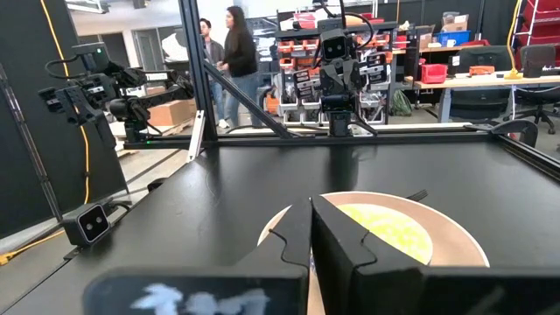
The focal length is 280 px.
Say how far point (368, 96) is from point (27, 62). Measure in meters.
2.41m
Looking at this photo, would you say point (27, 62) is nearer to the camera than point (402, 169)?
no
Find the distance between point (441, 108) and point (74, 274). Measure in meters.
2.75m
